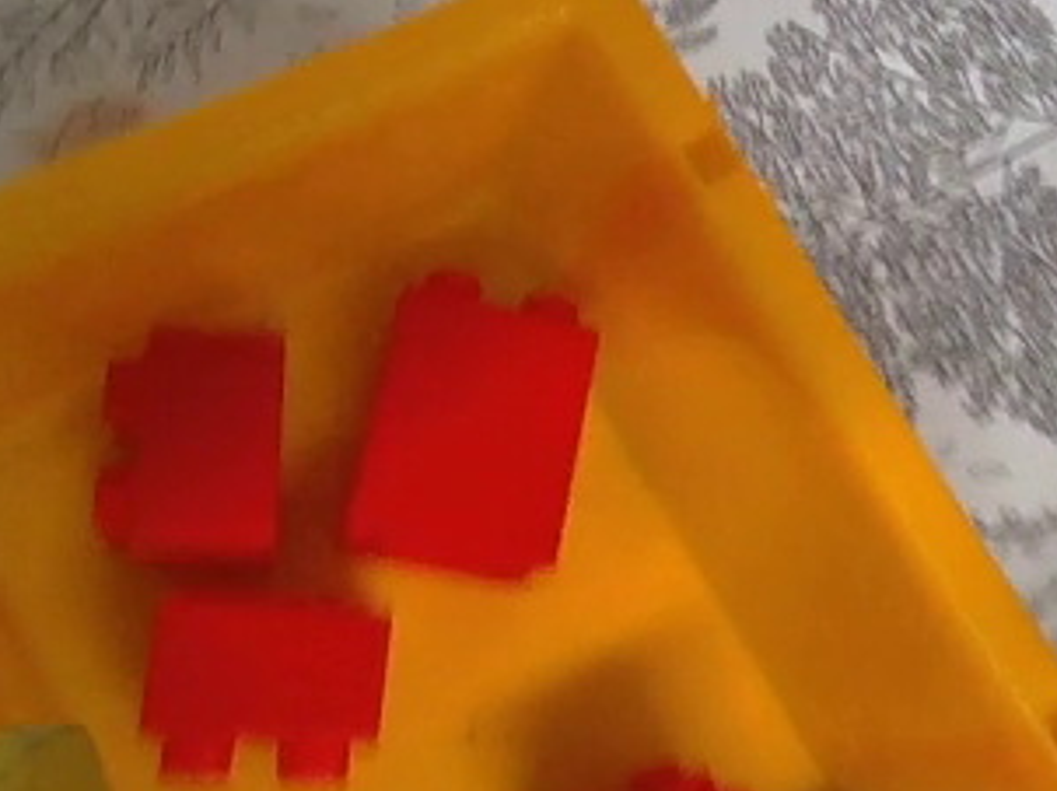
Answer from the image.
Q: How much distance lies between the orange bin located at <778, 610> and the small red plastic brick located at <481, 390>, point to point, in inches?
A: 2.4
Q: how wide is the small red plastic brick located at <481, 390>, more than 2 inches?
A: no
Q: Quick one: depth of the small red plastic brick located at <481, 390>, in inches?
A: 8.2
